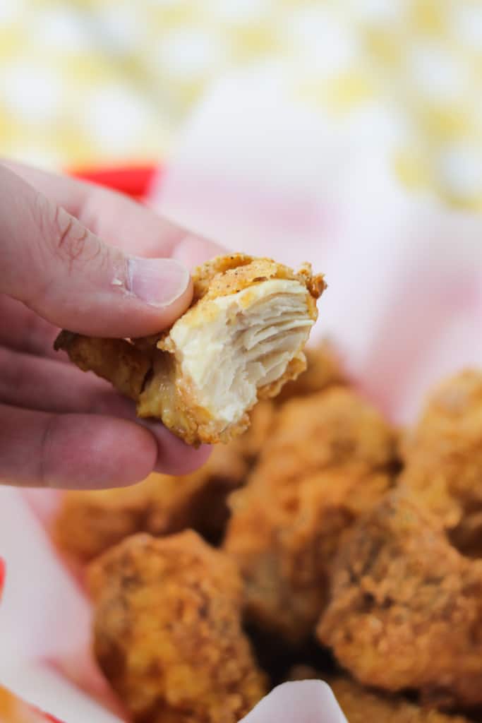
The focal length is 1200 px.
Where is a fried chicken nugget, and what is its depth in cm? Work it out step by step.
Location: (213, 349)
Edge pixels: (122, 392), (324, 287)
Size in the image = √((324 - 122)² + (392 - 287)²) = 228 px
Real size ≈ 4.6 cm
Depth = focal length · real size / size in the image = 1200 · 4.6 / 228 = 24.2 cm
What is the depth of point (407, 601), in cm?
28.4
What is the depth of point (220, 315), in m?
0.234
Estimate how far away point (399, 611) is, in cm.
28.4
